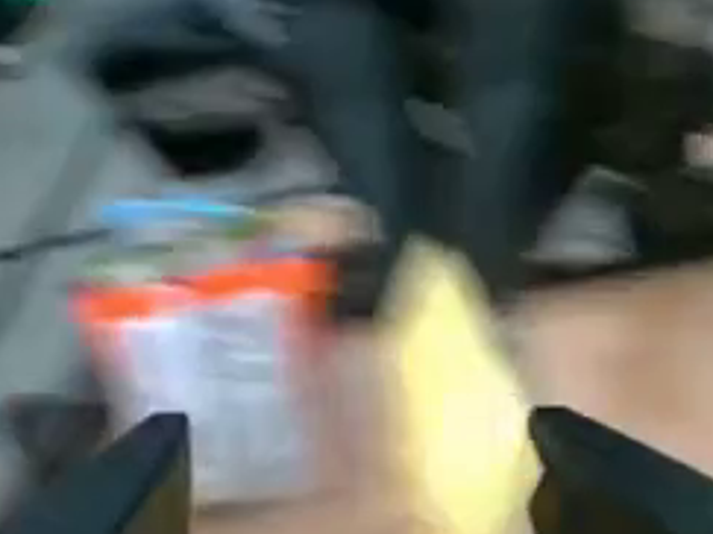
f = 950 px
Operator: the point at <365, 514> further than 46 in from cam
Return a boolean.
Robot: false
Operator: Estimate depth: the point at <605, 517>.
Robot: It's 3.4 in away.
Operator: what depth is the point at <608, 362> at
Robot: 21.5 in or so.
